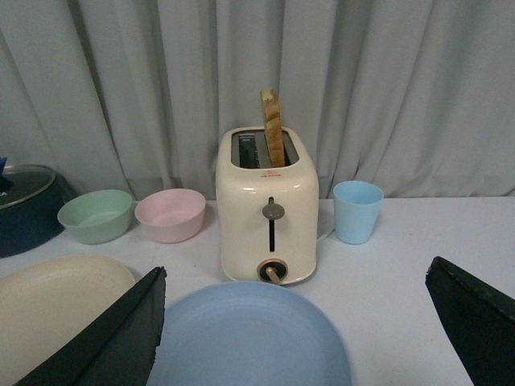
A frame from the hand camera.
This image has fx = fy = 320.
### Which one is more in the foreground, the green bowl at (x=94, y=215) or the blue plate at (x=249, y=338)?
That's the blue plate.

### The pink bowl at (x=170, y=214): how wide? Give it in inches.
Close to 4.2 inches.

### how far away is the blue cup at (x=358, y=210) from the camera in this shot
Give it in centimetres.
The depth is 47.2 centimetres.

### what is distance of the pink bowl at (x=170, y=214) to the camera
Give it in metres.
The camera is 0.586 metres from the pink bowl at (x=170, y=214).

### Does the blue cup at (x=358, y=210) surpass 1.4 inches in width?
Yes.

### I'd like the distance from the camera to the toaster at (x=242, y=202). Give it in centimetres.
Roughly 36.6 centimetres from the viewpoint.

